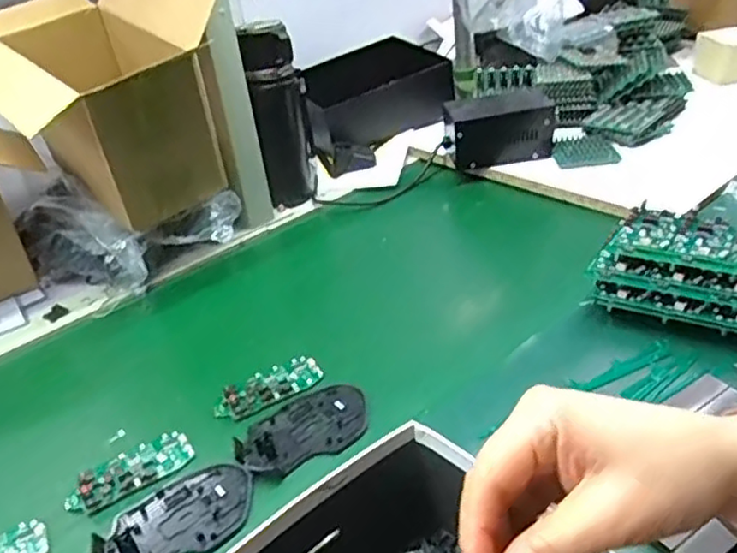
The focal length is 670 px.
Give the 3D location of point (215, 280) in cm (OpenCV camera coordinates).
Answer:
(-18.9, 0.5, 82.0)

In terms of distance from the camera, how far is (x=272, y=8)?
1.075m

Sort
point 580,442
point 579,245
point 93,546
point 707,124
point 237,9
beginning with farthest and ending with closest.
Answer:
point 707,124 → point 237,9 → point 579,245 → point 93,546 → point 580,442

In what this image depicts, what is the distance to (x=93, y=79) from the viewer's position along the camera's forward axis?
852mm

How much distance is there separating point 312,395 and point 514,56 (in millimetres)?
699

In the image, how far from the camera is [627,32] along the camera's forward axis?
1.109m

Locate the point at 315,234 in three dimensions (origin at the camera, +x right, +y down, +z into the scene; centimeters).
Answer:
(-6.9, -5.5, 86.5)

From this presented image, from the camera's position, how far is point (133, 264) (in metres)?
0.733

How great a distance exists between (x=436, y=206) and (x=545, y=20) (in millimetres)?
354

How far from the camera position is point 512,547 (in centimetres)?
26.6

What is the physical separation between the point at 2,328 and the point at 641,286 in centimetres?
66.2

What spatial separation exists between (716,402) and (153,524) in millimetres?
435

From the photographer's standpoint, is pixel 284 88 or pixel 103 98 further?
pixel 284 88

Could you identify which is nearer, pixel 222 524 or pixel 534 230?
pixel 222 524

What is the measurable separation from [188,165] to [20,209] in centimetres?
27.0

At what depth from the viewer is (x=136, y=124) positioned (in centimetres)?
67.6

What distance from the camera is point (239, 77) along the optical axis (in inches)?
30.52

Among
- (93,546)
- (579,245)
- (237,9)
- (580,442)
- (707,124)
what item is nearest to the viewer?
(580,442)

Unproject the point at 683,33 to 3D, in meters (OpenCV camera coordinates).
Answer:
(0.624, -0.481, 1.320)

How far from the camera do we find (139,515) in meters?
0.495

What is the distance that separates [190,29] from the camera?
2.265ft

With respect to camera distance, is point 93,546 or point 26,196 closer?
point 93,546

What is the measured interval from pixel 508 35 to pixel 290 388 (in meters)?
0.701
